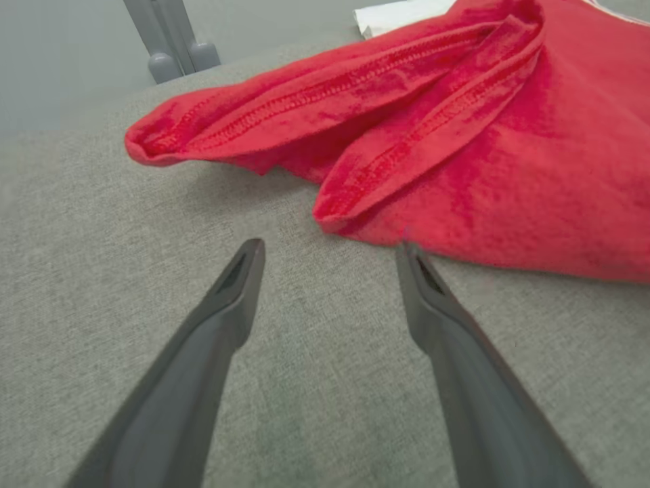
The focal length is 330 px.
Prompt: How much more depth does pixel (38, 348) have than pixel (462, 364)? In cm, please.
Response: 6.4

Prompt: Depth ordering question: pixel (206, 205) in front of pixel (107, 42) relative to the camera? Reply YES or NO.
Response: YES

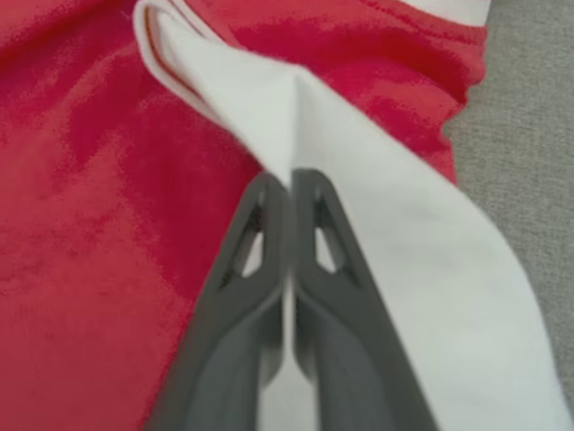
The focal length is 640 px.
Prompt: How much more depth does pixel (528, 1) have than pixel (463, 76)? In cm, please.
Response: 3.9

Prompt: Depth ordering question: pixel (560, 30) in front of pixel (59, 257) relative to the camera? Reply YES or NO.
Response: NO

